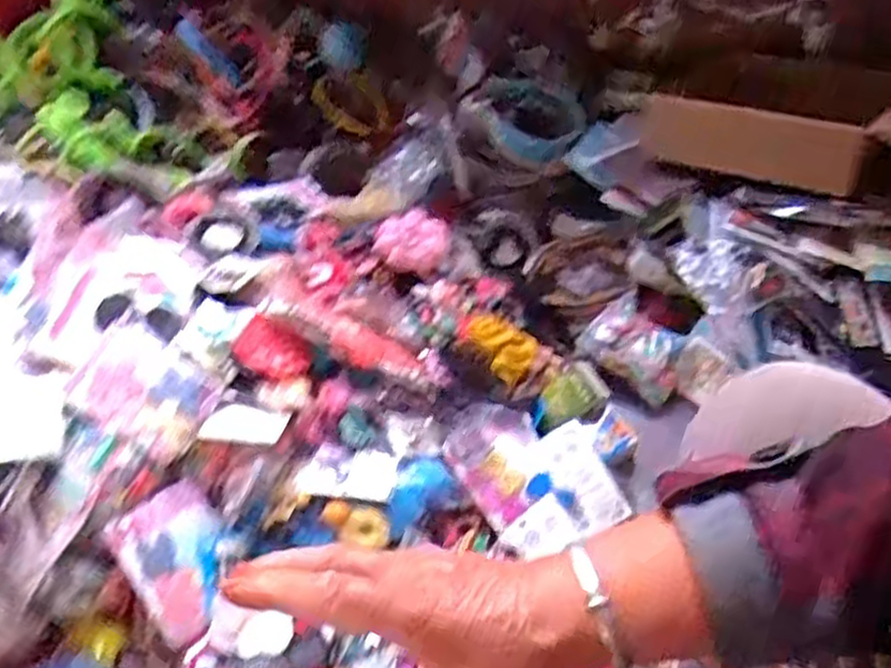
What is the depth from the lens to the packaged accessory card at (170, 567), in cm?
85.3
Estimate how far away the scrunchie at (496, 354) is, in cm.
99.0
